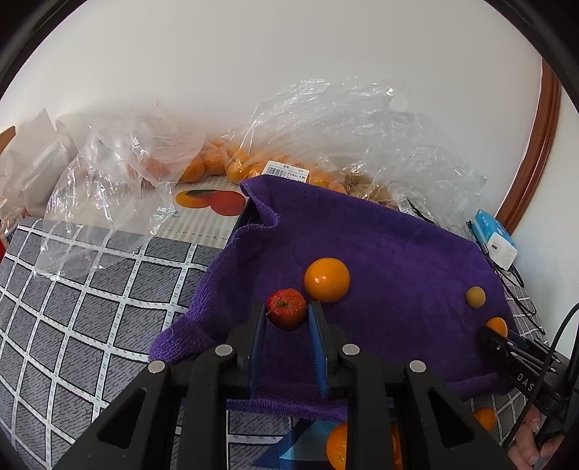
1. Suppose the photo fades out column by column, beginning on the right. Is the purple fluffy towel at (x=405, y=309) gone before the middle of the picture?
yes
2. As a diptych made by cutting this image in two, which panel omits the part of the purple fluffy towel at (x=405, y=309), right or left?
left
